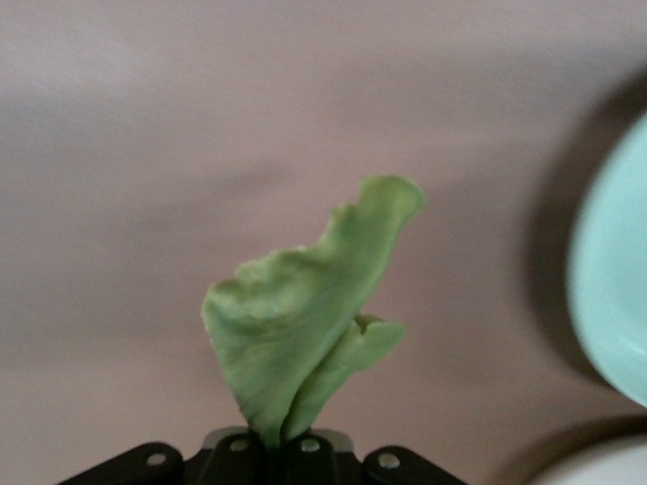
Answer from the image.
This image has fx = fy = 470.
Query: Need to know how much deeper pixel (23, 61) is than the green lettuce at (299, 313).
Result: Relative to the camera, pixel (23, 61) is deeper than the green lettuce at (299, 313) by 92 mm.
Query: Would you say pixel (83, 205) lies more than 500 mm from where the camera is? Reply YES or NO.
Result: NO
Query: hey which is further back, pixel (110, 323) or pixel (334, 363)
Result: In this photo, of pixel (110, 323) and pixel (334, 363), the more distant one is pixel (110, 323).
